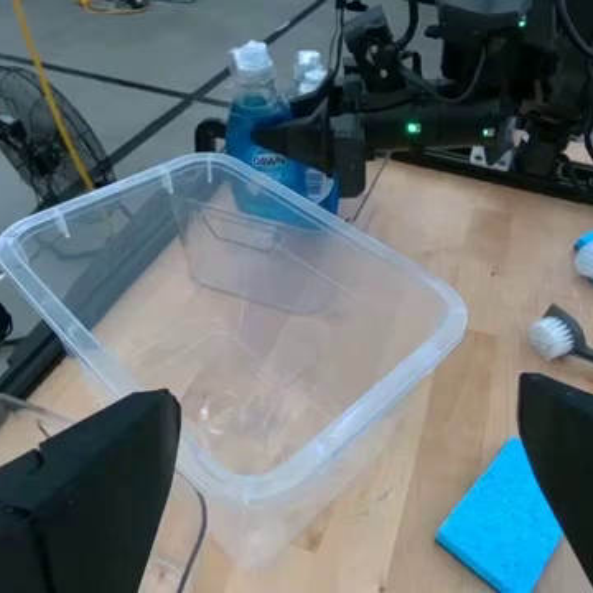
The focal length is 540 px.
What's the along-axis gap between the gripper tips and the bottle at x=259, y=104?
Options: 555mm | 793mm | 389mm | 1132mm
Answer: 389mm
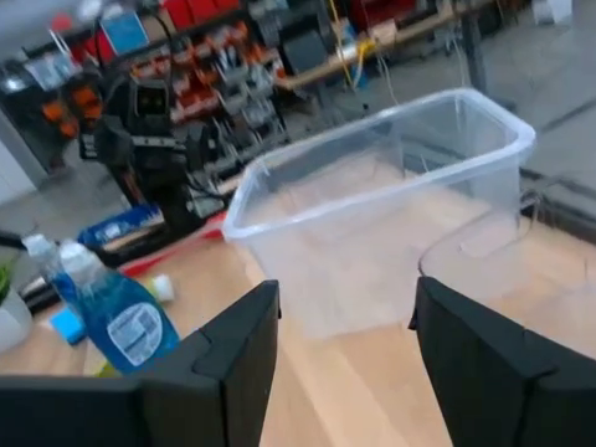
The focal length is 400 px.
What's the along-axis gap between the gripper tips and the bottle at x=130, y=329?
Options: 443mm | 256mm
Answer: 256mm
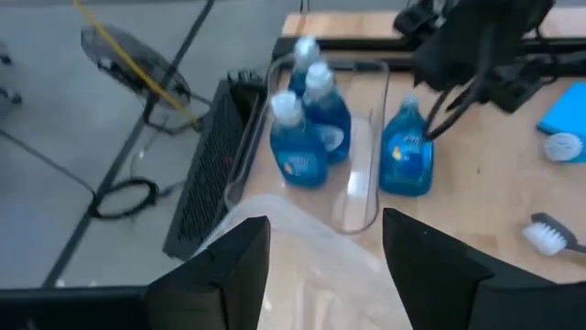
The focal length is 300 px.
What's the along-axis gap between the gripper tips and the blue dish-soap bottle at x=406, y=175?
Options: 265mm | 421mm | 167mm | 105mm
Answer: 265mm
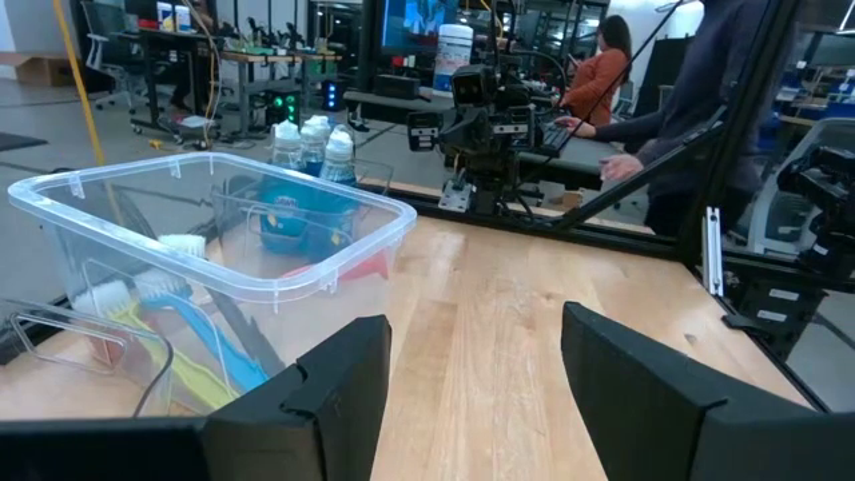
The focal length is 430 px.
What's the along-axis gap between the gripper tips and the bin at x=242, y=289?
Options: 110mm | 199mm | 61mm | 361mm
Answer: 110mm
